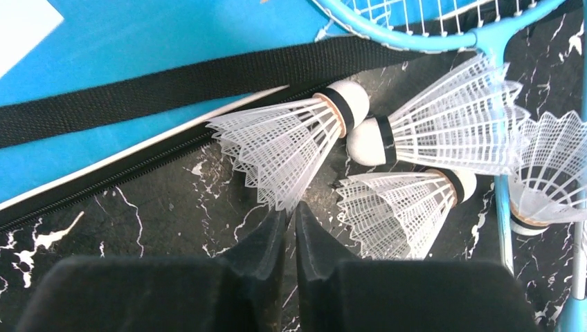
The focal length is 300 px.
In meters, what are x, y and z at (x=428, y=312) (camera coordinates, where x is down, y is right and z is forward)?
(0.015, 0.014, 0.030)

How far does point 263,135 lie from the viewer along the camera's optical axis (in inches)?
5.73

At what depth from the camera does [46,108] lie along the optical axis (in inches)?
5.62

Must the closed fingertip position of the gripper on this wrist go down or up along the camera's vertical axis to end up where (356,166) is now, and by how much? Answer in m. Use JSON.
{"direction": "up", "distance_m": 0.022}

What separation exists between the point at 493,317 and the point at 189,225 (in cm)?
17.7

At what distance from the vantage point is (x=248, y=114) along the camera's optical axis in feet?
0.485

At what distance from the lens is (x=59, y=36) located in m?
0.135

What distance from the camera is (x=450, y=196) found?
0.166m

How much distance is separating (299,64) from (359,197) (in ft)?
0.290

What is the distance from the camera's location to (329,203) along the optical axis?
0.191m

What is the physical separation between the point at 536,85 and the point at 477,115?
0.293 ft

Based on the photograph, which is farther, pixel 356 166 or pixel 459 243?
pixel 459 243

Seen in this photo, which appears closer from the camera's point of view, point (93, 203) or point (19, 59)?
point (19, 59)

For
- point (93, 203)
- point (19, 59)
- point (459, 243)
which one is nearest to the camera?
point (19, 59)

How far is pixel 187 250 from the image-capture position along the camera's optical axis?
18.9 cm

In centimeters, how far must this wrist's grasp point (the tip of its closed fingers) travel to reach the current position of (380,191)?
4.6

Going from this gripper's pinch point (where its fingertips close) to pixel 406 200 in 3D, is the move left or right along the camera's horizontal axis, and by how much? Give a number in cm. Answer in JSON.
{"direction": "right", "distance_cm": 5.8}

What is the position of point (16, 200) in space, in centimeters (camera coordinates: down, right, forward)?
(1.7, -14.6, 15.5)

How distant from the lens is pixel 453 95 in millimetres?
140

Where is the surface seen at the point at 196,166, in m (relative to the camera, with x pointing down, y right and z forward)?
(-0.002, -0.057, 0.173)

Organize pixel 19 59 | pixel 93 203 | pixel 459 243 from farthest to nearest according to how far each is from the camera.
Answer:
pixel 459 243, pixel 93 203, pixel 19 59

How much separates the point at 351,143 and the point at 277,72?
5.3cm

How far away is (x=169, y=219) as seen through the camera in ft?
0.594

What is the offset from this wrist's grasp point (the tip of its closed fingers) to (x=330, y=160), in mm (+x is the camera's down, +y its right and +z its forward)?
(-25, 24, 33)

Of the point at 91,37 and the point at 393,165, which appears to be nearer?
the point at 91,37

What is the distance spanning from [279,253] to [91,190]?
0.451 ft

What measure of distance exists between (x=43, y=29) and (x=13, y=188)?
0.082 meters
